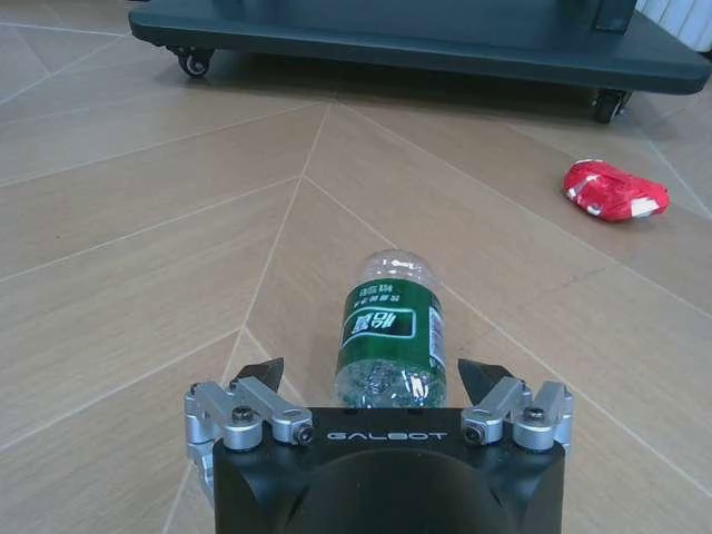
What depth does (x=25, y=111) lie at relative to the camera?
507mm

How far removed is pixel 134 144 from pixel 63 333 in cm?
26.5

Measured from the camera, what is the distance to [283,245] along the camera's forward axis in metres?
0.350

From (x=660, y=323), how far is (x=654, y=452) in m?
0.112

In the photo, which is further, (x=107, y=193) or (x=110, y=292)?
(x=107, y=193)

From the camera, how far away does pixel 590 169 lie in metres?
0.409

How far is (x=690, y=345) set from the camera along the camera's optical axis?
29.4 centimetres

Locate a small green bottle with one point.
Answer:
(391, 325)

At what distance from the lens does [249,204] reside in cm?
39.2

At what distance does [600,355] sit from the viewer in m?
0.281

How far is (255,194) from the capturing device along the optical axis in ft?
1.324

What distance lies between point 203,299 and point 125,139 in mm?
275

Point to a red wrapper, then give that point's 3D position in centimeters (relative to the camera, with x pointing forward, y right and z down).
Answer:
(614, 189), at (38.7, 23.6, -7.3)

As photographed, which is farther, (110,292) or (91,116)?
(91,116)

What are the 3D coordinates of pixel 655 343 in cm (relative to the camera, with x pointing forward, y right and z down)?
(29.3, 20.7, 4.9)

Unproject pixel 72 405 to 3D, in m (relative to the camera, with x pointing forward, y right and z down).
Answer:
(0.232, -0.150, 0.073)

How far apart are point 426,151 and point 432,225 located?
5.50 inches

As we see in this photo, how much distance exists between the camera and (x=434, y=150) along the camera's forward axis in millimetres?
493

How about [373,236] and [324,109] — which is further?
[324,109]
